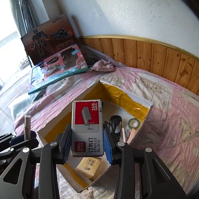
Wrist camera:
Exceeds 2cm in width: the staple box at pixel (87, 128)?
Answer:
Yes
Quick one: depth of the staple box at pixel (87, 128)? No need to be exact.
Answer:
11cm
